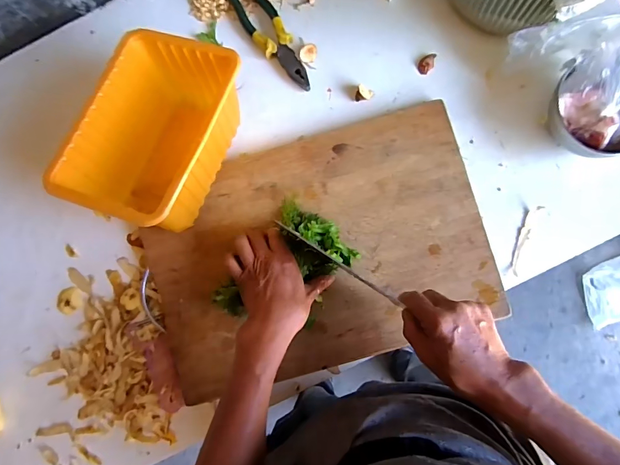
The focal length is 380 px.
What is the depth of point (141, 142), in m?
0.452
